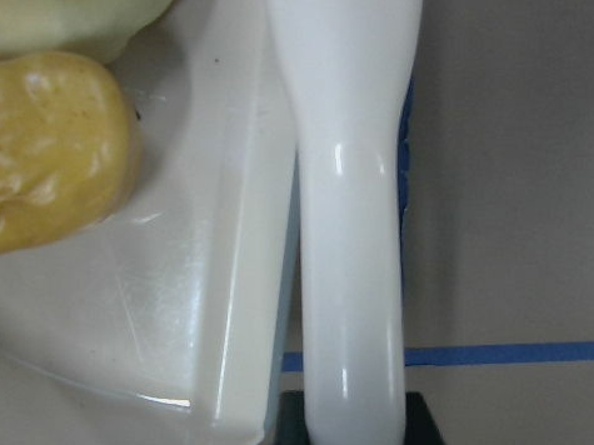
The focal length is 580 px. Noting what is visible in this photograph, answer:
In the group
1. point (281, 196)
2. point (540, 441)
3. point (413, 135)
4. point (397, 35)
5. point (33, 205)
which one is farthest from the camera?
point (540, 441)

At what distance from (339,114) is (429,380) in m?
0.19

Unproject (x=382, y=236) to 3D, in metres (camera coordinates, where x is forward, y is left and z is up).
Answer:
(0.134, -0.020, -0.003)

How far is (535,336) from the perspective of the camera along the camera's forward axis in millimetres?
280

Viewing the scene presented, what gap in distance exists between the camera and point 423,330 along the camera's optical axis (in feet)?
0.90

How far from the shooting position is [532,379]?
0.931ft

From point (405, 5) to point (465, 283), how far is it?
16.9cm

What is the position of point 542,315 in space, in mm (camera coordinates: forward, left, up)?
(279, -119, -45)

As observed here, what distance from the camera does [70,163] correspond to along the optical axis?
18.0cm

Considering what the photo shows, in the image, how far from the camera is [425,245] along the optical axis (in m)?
0.27

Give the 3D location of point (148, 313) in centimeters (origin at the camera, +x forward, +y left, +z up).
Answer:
(24.8, 6.3, -3.8)

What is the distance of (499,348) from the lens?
0.28 metres

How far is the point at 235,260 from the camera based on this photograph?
0.760ft

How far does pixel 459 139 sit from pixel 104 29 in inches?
6.15

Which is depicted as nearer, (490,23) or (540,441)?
(490,23)

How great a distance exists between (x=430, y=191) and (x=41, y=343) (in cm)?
18.4

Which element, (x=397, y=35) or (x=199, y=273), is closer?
(x=397, y=35)

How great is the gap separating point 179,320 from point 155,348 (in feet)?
0.05

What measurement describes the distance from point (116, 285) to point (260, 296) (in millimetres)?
67

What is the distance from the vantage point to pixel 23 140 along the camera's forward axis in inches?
6.94

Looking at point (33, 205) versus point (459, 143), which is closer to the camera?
point (33, 205)

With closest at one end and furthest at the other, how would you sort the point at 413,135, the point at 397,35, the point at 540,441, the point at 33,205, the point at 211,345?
the point at 397,35
the point at 33,205
the point at 211,345
the point at 413,135
the point at 540,441

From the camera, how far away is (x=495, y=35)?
255 millimetres
